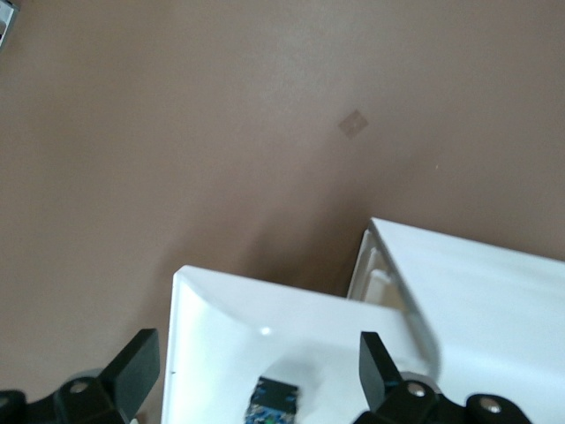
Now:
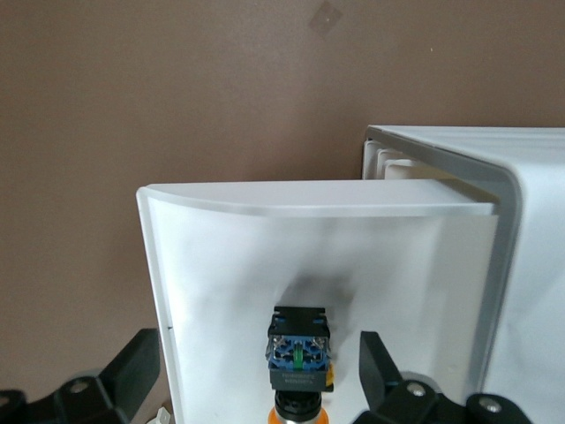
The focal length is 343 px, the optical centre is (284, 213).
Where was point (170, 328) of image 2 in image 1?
[174, 373]
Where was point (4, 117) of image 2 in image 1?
[66, 141]
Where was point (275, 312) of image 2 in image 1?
[259, 381]
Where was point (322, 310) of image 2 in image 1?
[295, 388]
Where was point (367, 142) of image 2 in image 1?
[367, 232]
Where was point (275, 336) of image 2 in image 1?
[255, 405]
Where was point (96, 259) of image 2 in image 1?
[111, 274]
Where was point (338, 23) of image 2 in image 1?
[363, 129]
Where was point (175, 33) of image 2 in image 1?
[225, 107]
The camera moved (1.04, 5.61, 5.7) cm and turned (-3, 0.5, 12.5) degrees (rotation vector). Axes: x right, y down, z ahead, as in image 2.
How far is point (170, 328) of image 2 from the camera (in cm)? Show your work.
Same point in image 1: (174, 373)
Lens distortion: small
Corrected for the turn = (174, 373) rotated by (3, -0.5, -12.5) degrees = (208, 372)
Shift in y = 372 - 328 = 44 px
Pixels from centre = 372 - 213 = 159 px
Depth = (focal length * move down - pixels from centre * move ahead) / shift = (343 * 5.61 - 159 * 5.7) / 44 = (1924.23 - 906.3) / 44 = 1017.93 / 44 = 23.1 cm
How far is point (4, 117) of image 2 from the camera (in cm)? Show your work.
Same point in image 1: (66, 141)
Lens distortion: small
Corrected for the turn = (66, 141) rotated by (3, -0.5, -12.5) degrees = (47, 172)
Shift in y = 172 - 117 = 55 px
Pixels from centre = 172 - 213 = -41 px
Depth = (focal length * move down - pixels from centre * move ahead) / shift = (343 * 5.61 - (-41) * 5.7) / 55 = (1924.23 - (-233.7)) / 55 = 2157.93 / 55 = 39.2 cm
